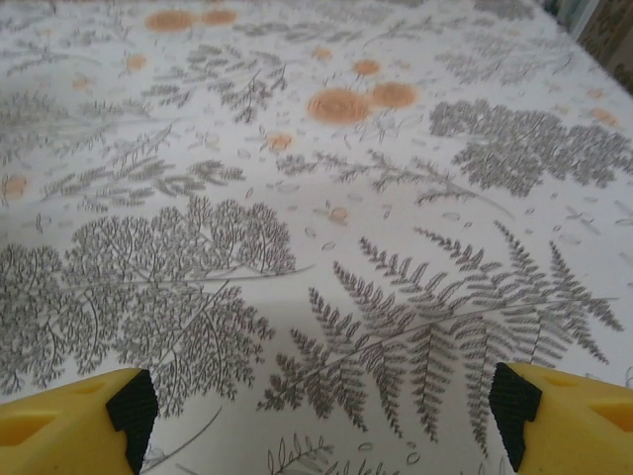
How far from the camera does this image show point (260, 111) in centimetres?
25.2

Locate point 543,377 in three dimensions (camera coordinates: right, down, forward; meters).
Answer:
(0.047, 0.029, 0.080)

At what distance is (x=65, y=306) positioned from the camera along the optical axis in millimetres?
165

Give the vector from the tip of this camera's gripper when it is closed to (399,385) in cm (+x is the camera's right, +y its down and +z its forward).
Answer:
(3.0, 2.2, 5.6)

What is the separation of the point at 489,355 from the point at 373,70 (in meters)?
0.217

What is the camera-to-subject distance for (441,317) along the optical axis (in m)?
0.167

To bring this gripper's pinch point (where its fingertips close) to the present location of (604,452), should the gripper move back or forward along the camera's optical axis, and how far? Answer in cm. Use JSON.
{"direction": "back", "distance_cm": 3.4}

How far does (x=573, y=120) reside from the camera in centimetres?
25.7

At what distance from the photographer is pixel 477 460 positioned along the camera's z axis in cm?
13.5

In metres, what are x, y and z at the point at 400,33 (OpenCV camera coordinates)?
(0.068, -0.172, 0.324)

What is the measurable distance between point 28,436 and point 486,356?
150mm

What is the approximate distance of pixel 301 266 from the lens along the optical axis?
0.181m

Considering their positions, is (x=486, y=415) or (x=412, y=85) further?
(x=412, y=85)

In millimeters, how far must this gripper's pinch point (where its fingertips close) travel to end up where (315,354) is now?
64

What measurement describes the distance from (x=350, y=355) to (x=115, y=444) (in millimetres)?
96

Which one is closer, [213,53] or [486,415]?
[486,415]

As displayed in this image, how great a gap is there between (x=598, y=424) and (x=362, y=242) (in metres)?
0.134

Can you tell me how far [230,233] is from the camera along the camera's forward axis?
0.629 feet

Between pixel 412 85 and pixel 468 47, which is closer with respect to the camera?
pixel 412 85

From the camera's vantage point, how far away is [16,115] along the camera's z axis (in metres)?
0.242

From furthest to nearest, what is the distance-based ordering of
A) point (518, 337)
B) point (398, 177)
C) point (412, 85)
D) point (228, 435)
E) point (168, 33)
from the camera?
1. point (168, 33)
2. point (412, 85)
3. point (398, 177)
4. point (518, 337)
5. point (228, 435)

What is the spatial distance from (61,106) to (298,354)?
0.228m

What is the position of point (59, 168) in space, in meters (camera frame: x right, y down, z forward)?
(-0.146, -0.039, 0.215)

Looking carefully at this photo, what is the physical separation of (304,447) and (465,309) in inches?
3.50

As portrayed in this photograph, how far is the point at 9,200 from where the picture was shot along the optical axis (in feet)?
0.657

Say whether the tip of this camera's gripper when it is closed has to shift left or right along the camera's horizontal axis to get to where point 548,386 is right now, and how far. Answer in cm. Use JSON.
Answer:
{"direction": "right", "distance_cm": 4.4}

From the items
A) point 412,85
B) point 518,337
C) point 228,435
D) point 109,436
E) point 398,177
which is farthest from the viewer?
point 412,85
